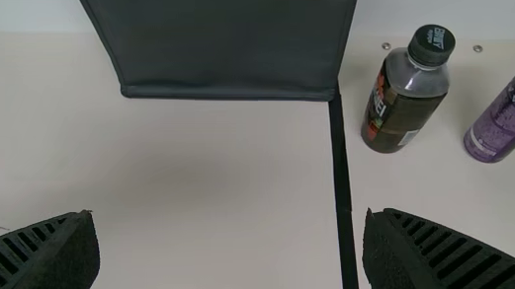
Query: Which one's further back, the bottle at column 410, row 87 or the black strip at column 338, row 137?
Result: black strip
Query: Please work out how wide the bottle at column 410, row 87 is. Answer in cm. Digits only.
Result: 7.3
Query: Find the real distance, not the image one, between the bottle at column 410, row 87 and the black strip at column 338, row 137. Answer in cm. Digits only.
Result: 13.6
